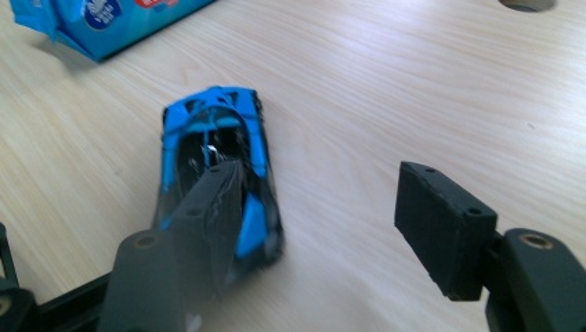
How far away does point (185,90) sit from the point where this was shot? 25.3 centimetres
what is distance of the car at (213,127) to the camera 18.5 centimetres
distance camera point (373,316) 14.3 centimetres
Work out whether point (307,119) or point (466,20) is the more distant one. point (466,20)
How far is point (190,22) from where the picture was taken? 31.7 centimetres
How far does the camera sit from point (169,205)? 15.3 centimetres
Looking at this photo, what's the depth of point (440,89)? 22.5 centimetres
